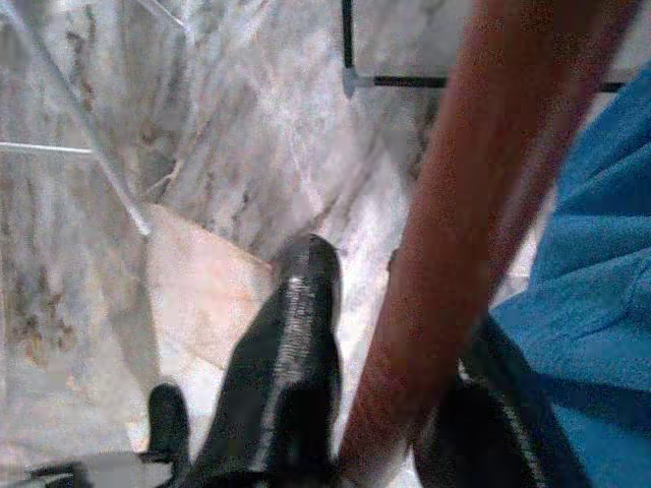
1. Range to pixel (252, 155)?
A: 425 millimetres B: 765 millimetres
B
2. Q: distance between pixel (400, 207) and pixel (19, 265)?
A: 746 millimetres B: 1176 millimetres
A
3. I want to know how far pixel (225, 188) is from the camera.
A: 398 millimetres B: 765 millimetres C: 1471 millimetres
B
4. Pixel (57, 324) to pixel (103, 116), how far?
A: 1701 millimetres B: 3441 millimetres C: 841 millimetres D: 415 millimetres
D
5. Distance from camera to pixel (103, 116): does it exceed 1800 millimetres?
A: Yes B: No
B
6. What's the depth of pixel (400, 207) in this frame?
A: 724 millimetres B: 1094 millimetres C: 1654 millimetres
A
